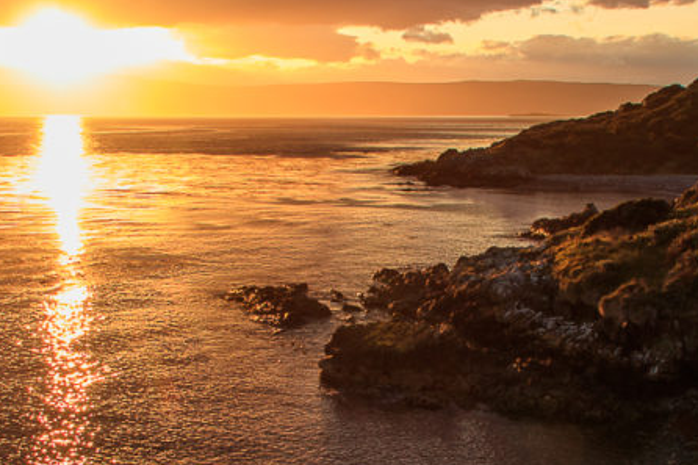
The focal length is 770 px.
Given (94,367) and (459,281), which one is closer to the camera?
(94,367)

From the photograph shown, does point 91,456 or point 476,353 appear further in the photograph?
point 476,353

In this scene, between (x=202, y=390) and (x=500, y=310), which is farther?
(x=500, y=310)

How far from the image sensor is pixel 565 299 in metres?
54.4

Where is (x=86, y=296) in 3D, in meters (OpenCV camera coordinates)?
(-23.40, 6.28, 72.14)

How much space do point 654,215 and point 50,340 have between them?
5307cm

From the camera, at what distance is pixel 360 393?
1851 inches

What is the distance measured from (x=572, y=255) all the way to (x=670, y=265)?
29.4ft

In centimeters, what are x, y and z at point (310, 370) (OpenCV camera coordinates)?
(-249, 959, 5201)

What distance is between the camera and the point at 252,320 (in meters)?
64.1

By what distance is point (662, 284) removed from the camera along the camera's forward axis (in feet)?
164

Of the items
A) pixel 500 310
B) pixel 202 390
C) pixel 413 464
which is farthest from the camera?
pixel 500 310

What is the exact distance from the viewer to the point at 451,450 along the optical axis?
38442 millimetres

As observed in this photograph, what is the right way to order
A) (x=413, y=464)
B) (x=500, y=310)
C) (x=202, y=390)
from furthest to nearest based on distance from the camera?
(x=500, y=310)
(x=202, y=390)
(x=413, y=464)

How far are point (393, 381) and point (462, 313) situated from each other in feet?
40.9

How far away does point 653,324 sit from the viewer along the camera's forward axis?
1884 inches

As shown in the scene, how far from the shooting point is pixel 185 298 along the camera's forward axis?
7153 centimetres

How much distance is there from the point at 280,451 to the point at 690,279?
29456 mm

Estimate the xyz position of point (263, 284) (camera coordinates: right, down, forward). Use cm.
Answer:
(-806, 543, 7617)

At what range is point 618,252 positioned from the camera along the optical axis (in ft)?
187

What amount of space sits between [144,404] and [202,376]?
5527mm

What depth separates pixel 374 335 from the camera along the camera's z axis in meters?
52.5

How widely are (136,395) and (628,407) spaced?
2941cm
